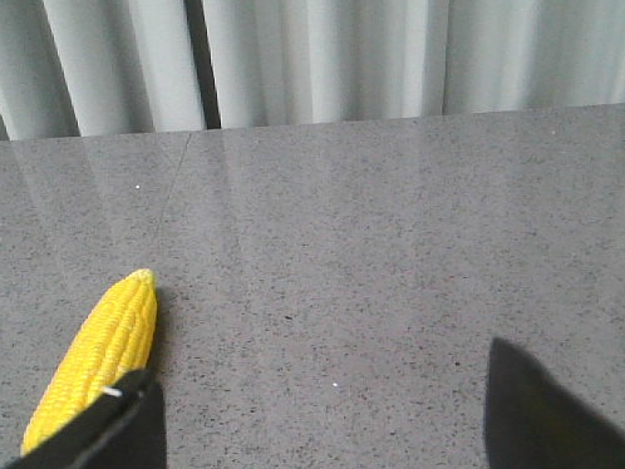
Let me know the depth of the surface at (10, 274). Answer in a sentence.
The camera is 52.3 cm from the surface at (10, 274).

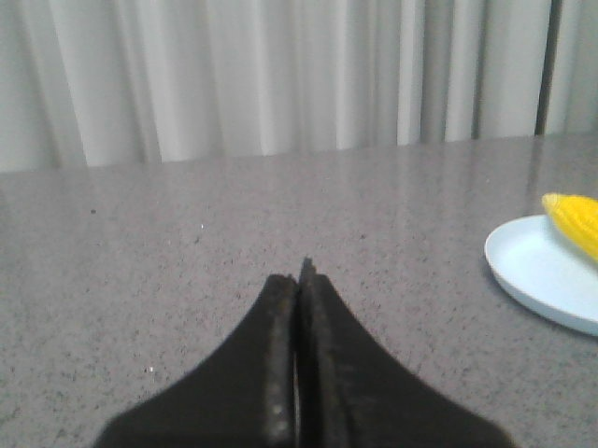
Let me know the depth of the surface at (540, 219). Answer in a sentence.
The camera is 46.3 cm from the surface at (540, 219).

